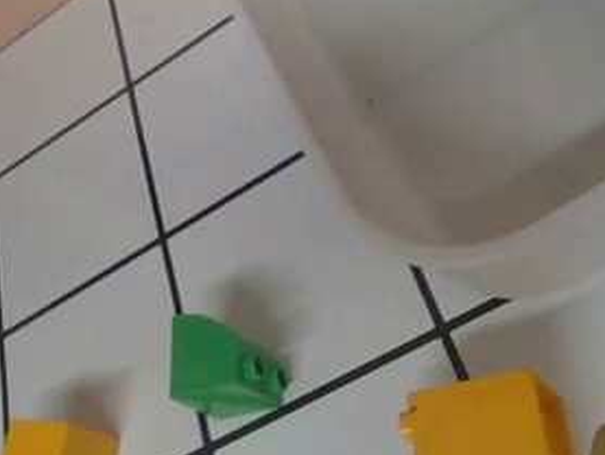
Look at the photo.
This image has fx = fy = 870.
Question: In terms of depth, which comes first from the camera: the point at (206,176) or the point at (579,22)?
Answer: the point at (579,22)

Question: I'd like the distance from the camera to the point at (461,298).
Answer: 30.5 cm

Question: Does the camera see the point at (431,351) from a shorter distance than the point at (208,274)? Yes or no?
Answer: yes

Question: Say which is nearer to the lens: the point at (27,313) or the point at (298,392).
Answer: the point at (298,392)

Question: Please determine how far apart the point at (206,176) and the point at (431,351) are.
Answer: 13.9 cm

